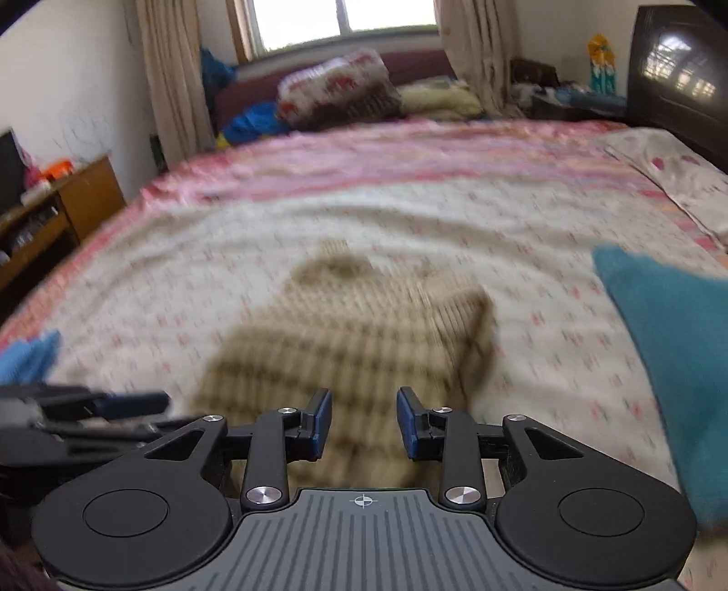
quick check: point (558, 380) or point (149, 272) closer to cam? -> point (558, 380)
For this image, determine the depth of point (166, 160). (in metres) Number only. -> 1.882
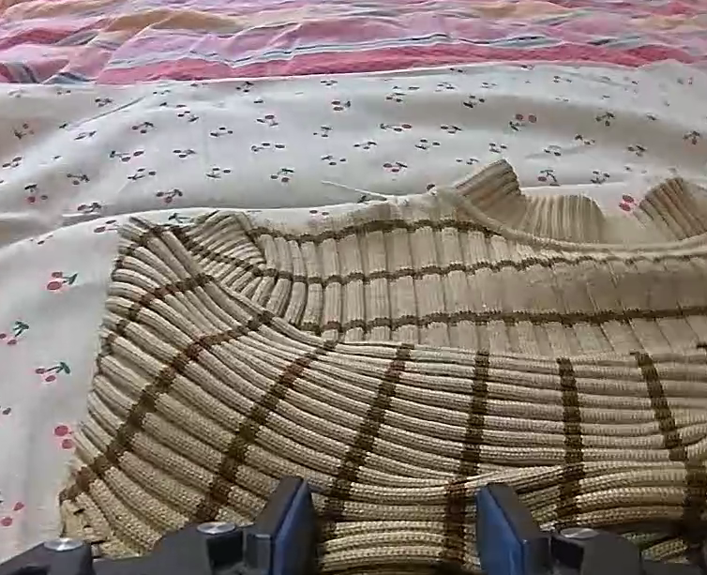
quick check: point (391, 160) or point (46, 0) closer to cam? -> point (391, 160)
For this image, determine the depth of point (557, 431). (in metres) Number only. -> 0.179
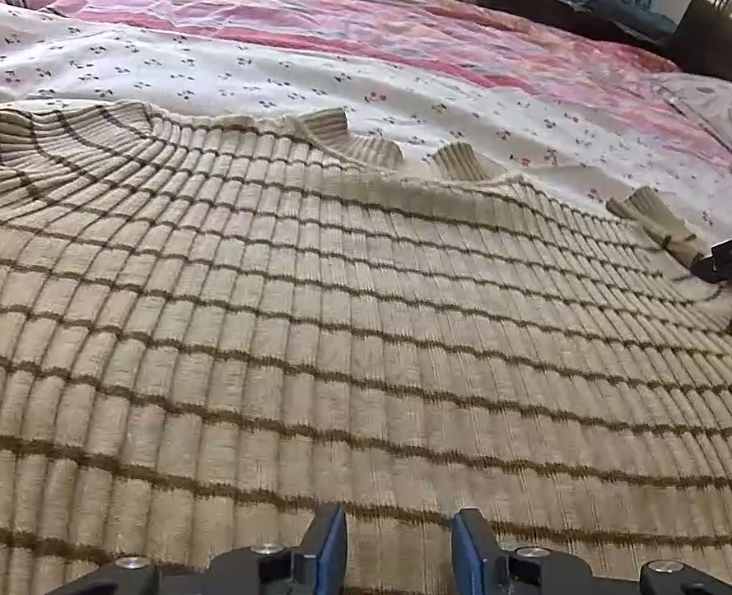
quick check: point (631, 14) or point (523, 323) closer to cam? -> point (523, 323)
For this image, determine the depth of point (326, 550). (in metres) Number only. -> 0.117
